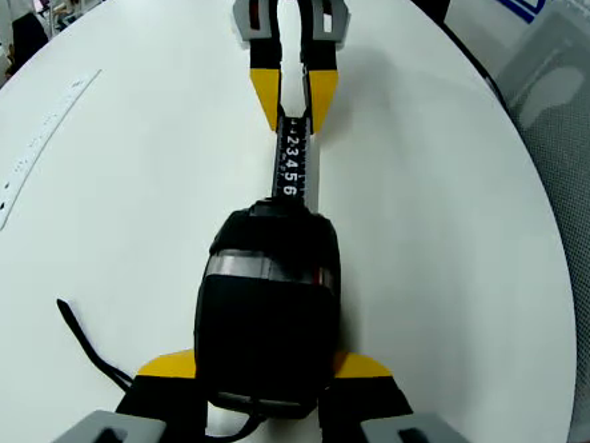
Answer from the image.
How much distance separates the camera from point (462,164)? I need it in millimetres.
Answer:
~214 millimetres.
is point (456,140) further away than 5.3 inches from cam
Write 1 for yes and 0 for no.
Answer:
1
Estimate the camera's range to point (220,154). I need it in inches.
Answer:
~8.6 inches.
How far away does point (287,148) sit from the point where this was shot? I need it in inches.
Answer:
~7.6 inches.
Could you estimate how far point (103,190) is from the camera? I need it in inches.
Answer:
~8.0 inches.
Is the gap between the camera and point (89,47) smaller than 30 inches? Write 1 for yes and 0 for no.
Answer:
1
